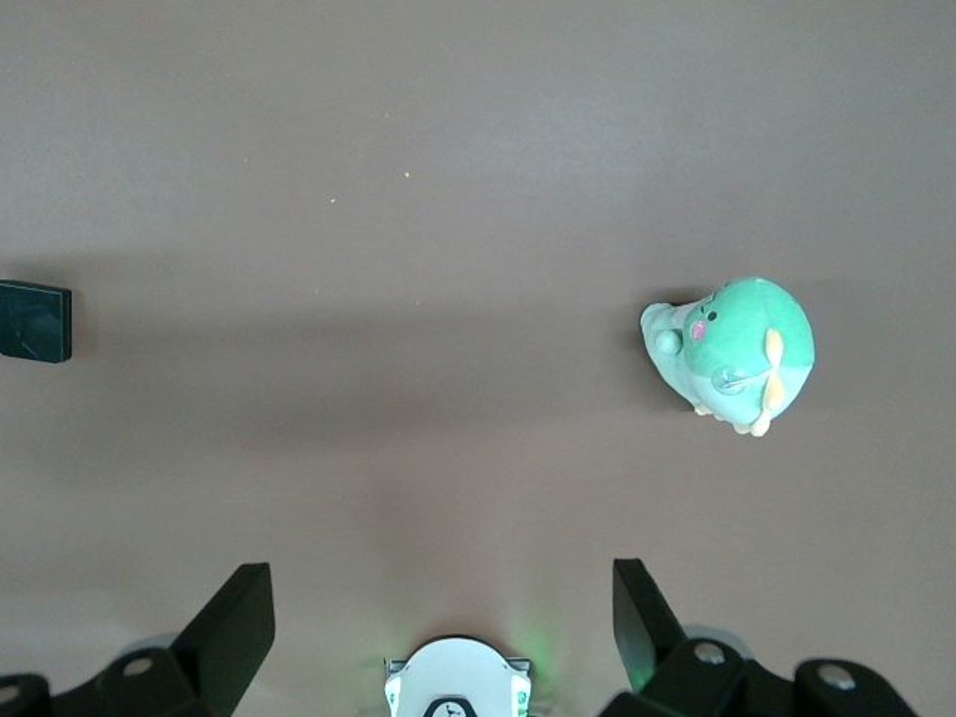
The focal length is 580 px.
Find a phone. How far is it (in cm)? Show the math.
Pixel: (33, 321)
Edge pixels: (36, 284), (36, 360)
Apparent size = 360 - 284 = 76 px
Physical size ~ 8.5 cm
Distance from the camera = focal length * physical size / apparent size = 580 * 8.5 / 76 = 64.9 cm
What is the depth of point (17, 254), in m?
0.627
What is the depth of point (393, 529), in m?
0.701
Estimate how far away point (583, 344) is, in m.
0.638
